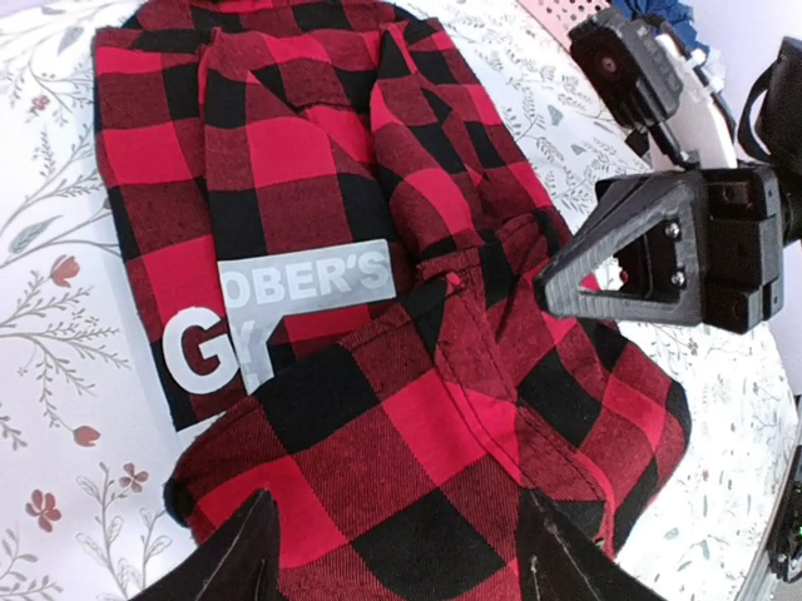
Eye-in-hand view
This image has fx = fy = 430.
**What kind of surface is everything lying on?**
A white surface with a floral and leaf pattern

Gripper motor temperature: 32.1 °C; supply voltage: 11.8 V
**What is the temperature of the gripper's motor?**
32.1 °C

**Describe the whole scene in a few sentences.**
A red and black checked cloth item with pale printed lettering lies folded on a white covering with a floral pattern. A black robotic gripper reaches in from the right, and the dark tips of another gripper show at the bottom edge. Some blue fabric and a pink object with small holes are partly visible at the top right.

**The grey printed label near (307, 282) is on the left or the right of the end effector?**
left

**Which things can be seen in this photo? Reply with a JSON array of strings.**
["checked cloth item with printed lettering", "black robotic gripper", "dark gripper fingers at the bottom edge", "patterned covering", "blue fabric", "pink object with small holes"]

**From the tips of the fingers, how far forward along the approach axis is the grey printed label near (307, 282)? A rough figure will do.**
4 inches

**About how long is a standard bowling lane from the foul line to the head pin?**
About 18.3 metres (60 feet)

